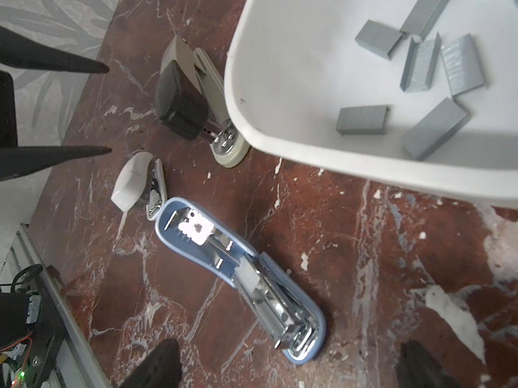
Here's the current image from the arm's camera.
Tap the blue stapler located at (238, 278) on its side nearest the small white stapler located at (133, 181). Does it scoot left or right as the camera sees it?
right
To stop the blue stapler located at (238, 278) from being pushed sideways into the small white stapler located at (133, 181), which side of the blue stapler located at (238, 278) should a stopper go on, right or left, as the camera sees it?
left
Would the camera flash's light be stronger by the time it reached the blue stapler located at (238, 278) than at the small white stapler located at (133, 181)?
yes
